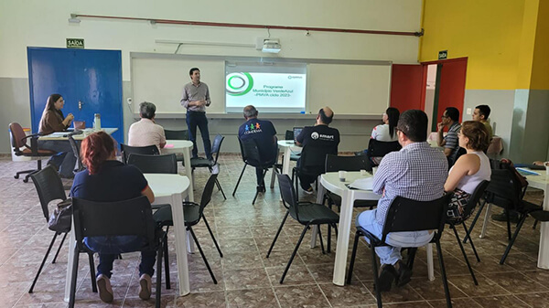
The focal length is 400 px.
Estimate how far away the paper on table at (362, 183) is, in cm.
282.6
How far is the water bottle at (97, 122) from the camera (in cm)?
578.5
